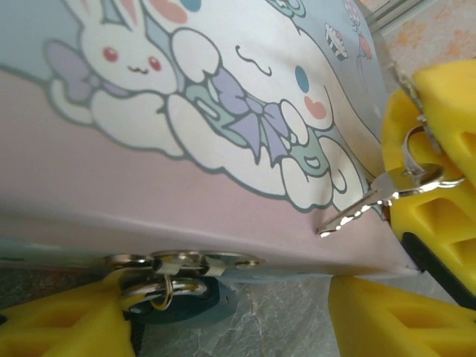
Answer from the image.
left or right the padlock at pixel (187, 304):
Left.
